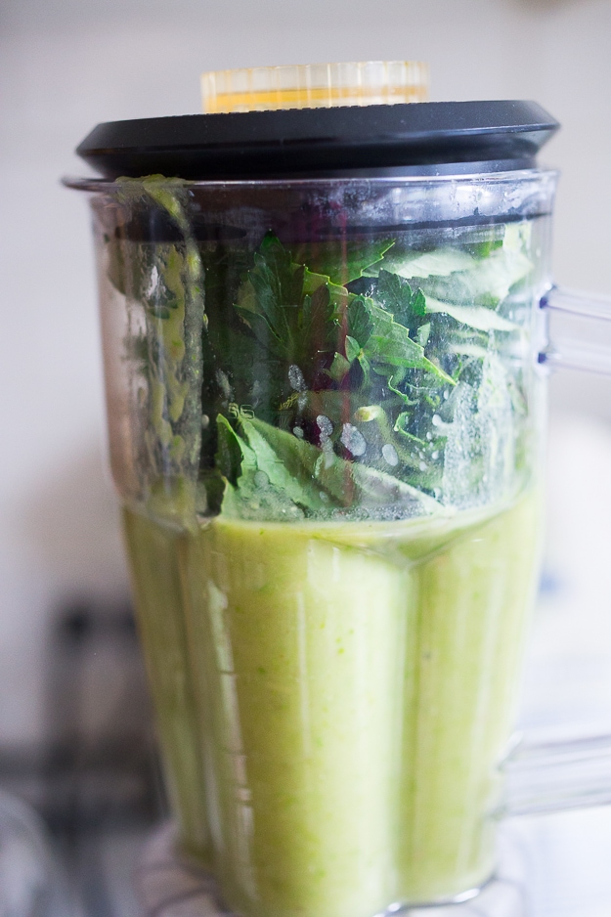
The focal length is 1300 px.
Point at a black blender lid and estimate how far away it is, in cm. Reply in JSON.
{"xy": [323, 140], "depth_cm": 36.4}
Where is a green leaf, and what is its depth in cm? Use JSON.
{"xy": [327, 474], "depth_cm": 39.2}
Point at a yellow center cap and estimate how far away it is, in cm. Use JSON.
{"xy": [315, 86], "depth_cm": 40.8}
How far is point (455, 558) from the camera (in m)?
0.42
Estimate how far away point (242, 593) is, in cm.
41.4
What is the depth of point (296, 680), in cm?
41.9
